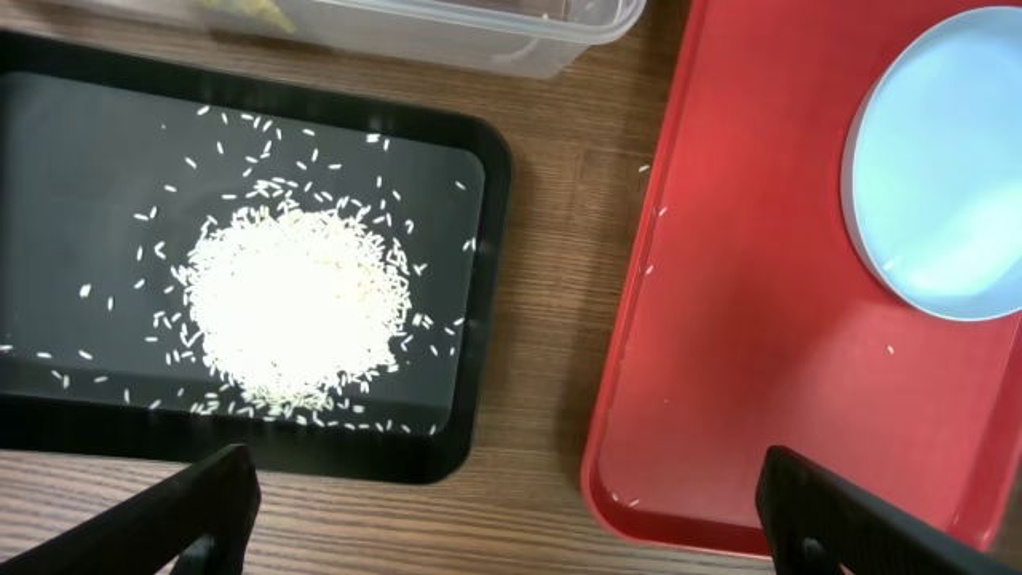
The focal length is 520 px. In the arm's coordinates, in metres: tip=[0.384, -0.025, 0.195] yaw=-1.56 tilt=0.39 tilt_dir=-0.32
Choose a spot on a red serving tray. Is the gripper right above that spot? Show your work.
Red serving tray: at (754, 366)
Going straight down, the gripper lands at: (463, 316)
Error right in the image ~ 0.183 m
Error up in the image ~ -0.035 m
Image right, in the arm's axes = (cos(yaw), sin(yaw)) = (cos(-1.56), sin(-1.56)) = (0.011, -1.000)
Image up, in the arm's axes = (-sin(yaw), cos(yaw)) = (1.000, 0.011)
Move = error right * image right + error up * image up = 0.183 * (0.011, -1.000) + (-0.035) * (1.000, 0.011) = (-0.033, -0.183) m
Target = tip + move = (0.384, -0.025) + (-0.033, -0.183) = (0.351, -0.208) m
Length of the move = sqrt((-0.033)**2 + (-0.183)**2) = 0.186 m
Lined up (within 0.02 m)? 0.186 >= 0.02, so no
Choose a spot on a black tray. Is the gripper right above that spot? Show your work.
Black tray: at (80, 178)
Going straight down, the gripper lands at: (463, 316)
Error right in the image ~ -0.194 m
Error up in the image ~ 0.073 m
Image right, in the arm's axes = (cos(yaw), sin(yaw)) = (cos(-1.56), sin(-1.56)) = (0.011, -1.000)
Image up, in the arm's axes = (-sin(yaw), cos(yaw)) = (1.000, 0.011)
Move = error right * image right + error up * image up = -0.194 * (0.011, -1.000) + 0.073 * (1.000, 0.011) = (0.071, 0.195) m
Target = tip + move = (0.384, -0.025) + (0.071, 0.195) = (0.455, 0.170) m
Length of the move = sqrt(0.071**2 + 0.195**2) = 0.208 m
Lined up (within 0.02 m)? 0.208 >= 0.02, so no
